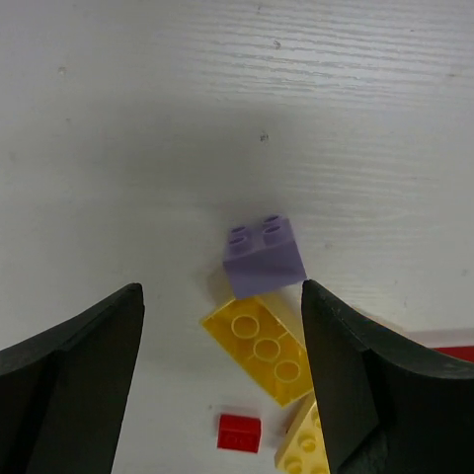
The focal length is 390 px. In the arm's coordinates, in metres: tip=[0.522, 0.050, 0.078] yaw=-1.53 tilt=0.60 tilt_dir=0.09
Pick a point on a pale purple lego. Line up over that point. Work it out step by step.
Pale purple lego: at (261, 257)
Spot straight below the gripper: (225, 273)
Gap right in the image ≈ 0.015 m
Gap up in the image ≈ 0.007 m
Image right, in the arm's axes = (cos(yaw), sin(yaw)) = (cos(-1.53), sin(-1.53)) = (0.041, -0.999)
Image up, in the arm's axes = (-sin(yaw), cos(yaw)) = (0.999, 0.041)
Move = gap right × image right + gap up × image up = 0.015 × (0.041, -0.999) + 0.007 × (0.999, 0.041) = (0.008, -0.015) m
Target = tip + move = (0.522, 0.050) + (0.008, -0.015) = (0.530, 0.035) m
Length of the move = √(0.008² + (-0.015)²) = 0.017 m
Lined up already (within 0.02 m)? 0.017 < 0.02, so yes
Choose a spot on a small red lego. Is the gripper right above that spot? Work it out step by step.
Small red lego: at (239, 432)
Spot straight below the gripper: (225, 273)
Gap right in the image ≈ 0.005 m
Gap up in the image ≈ -0.107 m
Image right, in the arm's axes = (cos(yaw), sin(yaw)) = (cos(-1.53), sin(-1.53)) = (0.041, -0.999)
Image up, in the arm's axes = (-sin(yaw), cos(yaw)) = (0.999, 0.041)
Move = gap right × image right + gap up × image up = 0.005 × (0.041, -0.999) + (-0.107) × (0.999, 0.041) = (-0.107, -0.009) m
Target = tip + move = (0.522, 0.050) + (-0.107, -0.009) = (0.415, 0.041) m
Length of the move = √((-0.107)² + (-0.009)²) = 0.107 m
Lined up (within 0.02 m)? 0.107 ≥ 0.02, so no
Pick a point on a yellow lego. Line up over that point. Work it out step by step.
Yellow lego: at (259, 331)
Spot straight below the gripper: (225, 273)
Gap right in the image ≈ 0.015 m
Gap up in the image ≈ -0.032 m
Image right, in the arm's axes = (cos(yaw), sin(yaw)) = (cos(-1.53), sin(-1.53)) = (0.041, -0.999)
Image up, in the arm's axes = (-sin(yaw), cos(yaw)) = (0.999, 0.041)
Move = gap right × image right + gap up × image up = 0.015 × (0.041, -0.999) + (-0.032) × (0.999, 0.041) = (-0.031, -0.016) m
Target = tip + move = (0.522, 0.050) + (-0.031, -0.016) = (0.491, 0.034) m
Length of the move = √((-0.031)² + (-0.016)²) = 0.035 m
Lined up already (within 0.02 m)? 0.035 ≥ 0.02, so no
